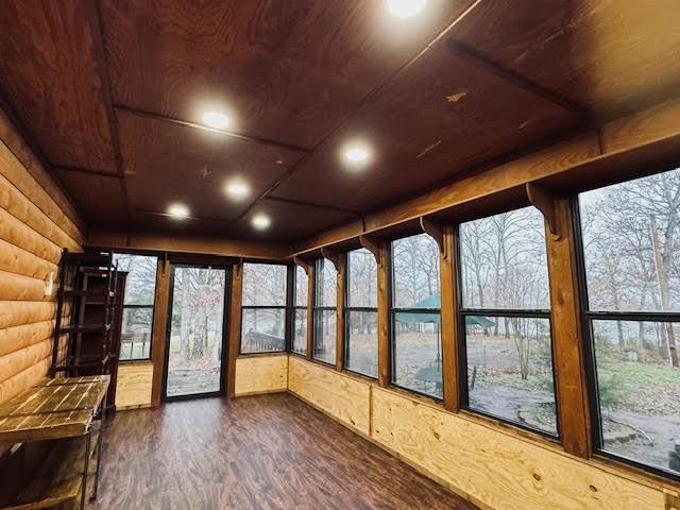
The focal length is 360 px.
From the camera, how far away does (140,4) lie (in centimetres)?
126

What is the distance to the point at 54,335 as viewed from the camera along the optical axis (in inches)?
136

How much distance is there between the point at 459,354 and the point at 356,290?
184 centimetres

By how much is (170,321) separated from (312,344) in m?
2.19

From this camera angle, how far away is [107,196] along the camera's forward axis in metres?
3.59

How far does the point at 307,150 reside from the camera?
2477 millimetres

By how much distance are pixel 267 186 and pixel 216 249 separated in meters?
2.82

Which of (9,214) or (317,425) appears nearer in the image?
(9,214)

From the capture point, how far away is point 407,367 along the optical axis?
3711mm

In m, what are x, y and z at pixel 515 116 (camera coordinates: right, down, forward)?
(0.99, -0.78, 2.03)

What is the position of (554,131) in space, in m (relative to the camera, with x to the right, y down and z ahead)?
(1.30, -0.75, 2.20)

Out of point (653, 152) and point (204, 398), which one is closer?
point (653, 152)

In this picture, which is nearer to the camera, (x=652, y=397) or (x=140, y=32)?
(x=140, y=32)

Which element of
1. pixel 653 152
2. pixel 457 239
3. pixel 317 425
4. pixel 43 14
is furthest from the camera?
pixel 317 425

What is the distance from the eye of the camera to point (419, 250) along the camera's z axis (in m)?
3.71

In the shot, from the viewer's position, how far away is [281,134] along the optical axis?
88.4 inches

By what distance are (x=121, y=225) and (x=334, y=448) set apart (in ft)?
13.0

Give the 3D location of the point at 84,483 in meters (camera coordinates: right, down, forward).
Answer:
(-1.52, 1.36, 2.16)

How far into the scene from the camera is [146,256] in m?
5.46

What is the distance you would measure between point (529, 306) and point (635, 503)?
3.90ft

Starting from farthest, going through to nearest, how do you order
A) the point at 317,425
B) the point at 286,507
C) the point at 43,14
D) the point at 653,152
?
the point at 317,425 > the point at 286,507 > the point at 653,152 > the point at 43,14

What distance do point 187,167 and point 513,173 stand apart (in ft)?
7.93

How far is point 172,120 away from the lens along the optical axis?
2066mm
